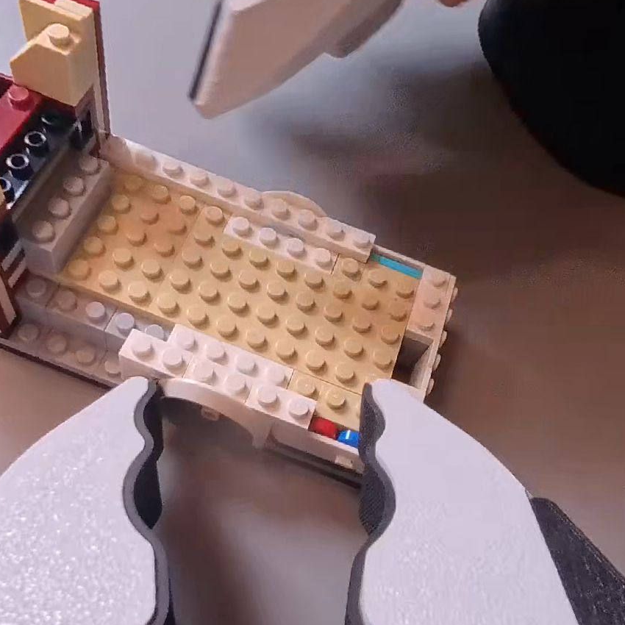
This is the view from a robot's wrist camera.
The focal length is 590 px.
checking depth order, pixel (601,251) or pixel (277,495) nearer the camera?
pixel (277,495)
Who's farther from the camera here, pixel (31,395) or pixel (593,332)?
pixel (593,332)
Check: pixel (78,99) nearer than 330 mm to camera? (yes/no)
yes
What's the z-distance of pixel (166,530) from the camera?
137 mm
